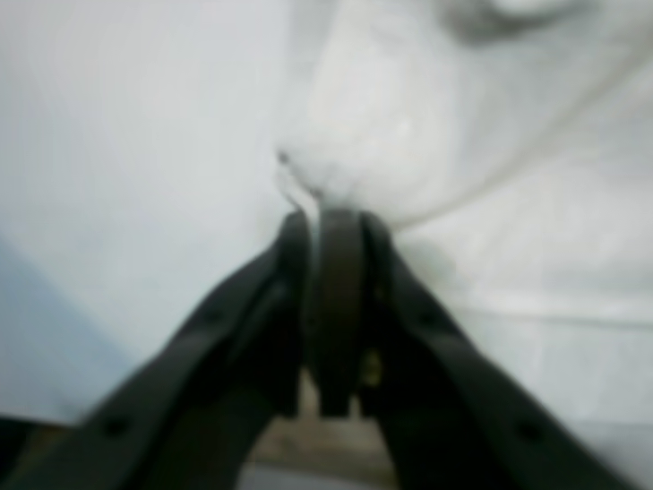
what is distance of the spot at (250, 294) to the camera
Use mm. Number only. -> 91
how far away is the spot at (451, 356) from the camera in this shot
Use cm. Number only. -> 7.5
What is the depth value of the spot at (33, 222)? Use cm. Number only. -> 13.9
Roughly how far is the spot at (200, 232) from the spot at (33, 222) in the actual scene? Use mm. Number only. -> 51
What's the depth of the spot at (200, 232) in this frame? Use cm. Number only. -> 13.0
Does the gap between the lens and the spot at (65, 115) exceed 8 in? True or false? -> false
